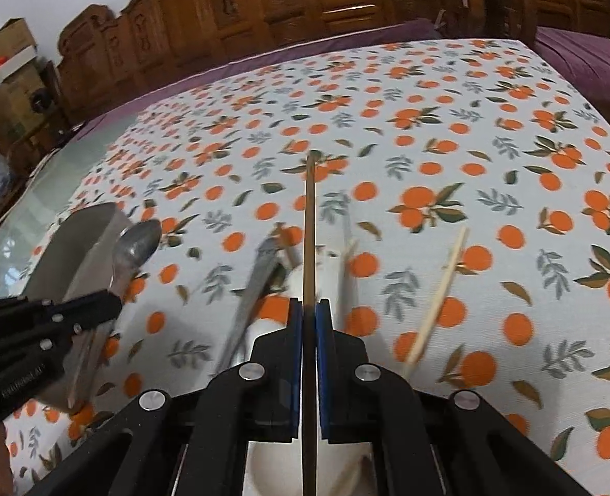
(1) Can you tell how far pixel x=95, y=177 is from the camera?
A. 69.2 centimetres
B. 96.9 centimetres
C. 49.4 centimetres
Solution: C
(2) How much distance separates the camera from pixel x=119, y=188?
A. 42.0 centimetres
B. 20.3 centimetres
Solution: A
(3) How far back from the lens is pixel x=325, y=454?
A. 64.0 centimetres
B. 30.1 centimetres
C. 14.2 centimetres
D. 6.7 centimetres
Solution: C
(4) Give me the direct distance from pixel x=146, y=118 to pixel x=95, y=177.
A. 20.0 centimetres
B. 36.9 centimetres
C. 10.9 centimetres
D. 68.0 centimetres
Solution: A
